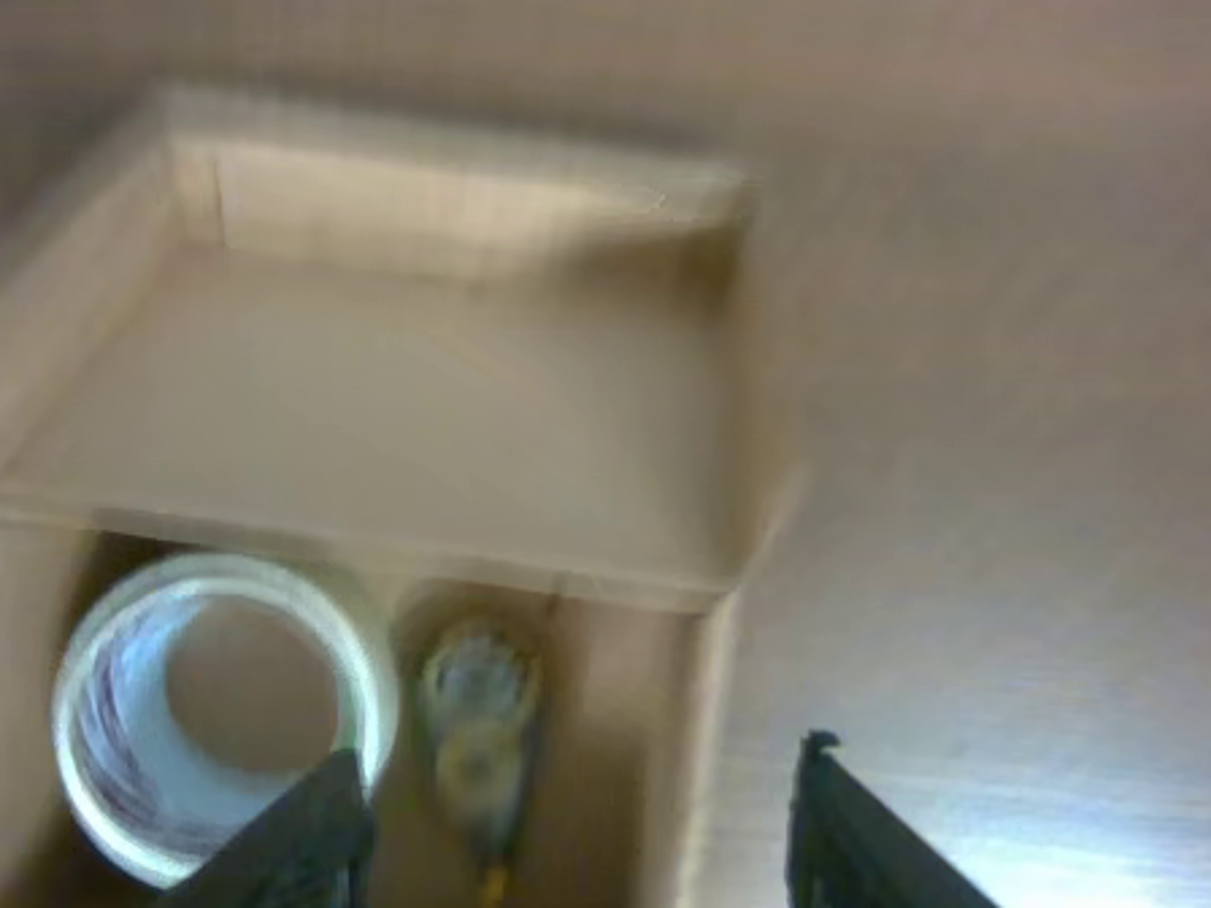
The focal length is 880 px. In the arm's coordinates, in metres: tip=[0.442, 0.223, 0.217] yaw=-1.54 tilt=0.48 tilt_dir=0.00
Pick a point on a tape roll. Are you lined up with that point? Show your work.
Tape roll: at (160, 801)
Going straight down, the gripper lands at: (575, 597)
Offset right in the image ≈ -0.128 m
Offset up in the image ≈ -0.059 m
Image right, in the arm's axes = (cos(yaw), sin(yaw)) = (cos(-1.54), sin(-1.54)) = (0.031, -1.000)
Image up, in the arm's axes = (-sin(yaw), cos(yaw)) = (1.000, 0.031)
Move = offset right × image right + offset up × image up = -0.128 × (0.031, -1.000) + (-0.059) × (1.000, 0.031) = (-0.063, 0.126) m
New position = tip + move = (0.442, 0.223) + (-0.063, 0.126) = (0.379, 0.349) m
Distance to move = √((-0.063)² + 0.126²) = 0.141 m
Lined up (within 0.02 m)? 0.141 ≥ 0.02, so no
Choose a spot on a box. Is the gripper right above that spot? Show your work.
Box: at (339, 341)
Going straight down, the gripper lands at: (575, 597)
Offset right in the image ≈ -0.076 m
Offset up in the image ≈ 0.085 m
Image right, in the arm's axes = (cos(yaw), sin(yaw)) = (cos(-1.54), sin(-1.54)) = (0.031, -1.000)
Image up, in the arm's axes = (-sin(yaw), cos(yaw)) = (1.000, 0.031)
Move = offset right × image right + offset up × image up = -0.076 × (0.031, -1.000) + 0.085 × (1.000, 0.031) = (0.083, 0.079) m
New position = tip + move = (0.442, 0.223) + (0.083, 0.079) = (0.525, 0.302) m
Distance to move = √(0.083² + 0.079²) = 0.115 m
Lined up (within 0.02 m)? 0.115 ≥ 0.02, so no
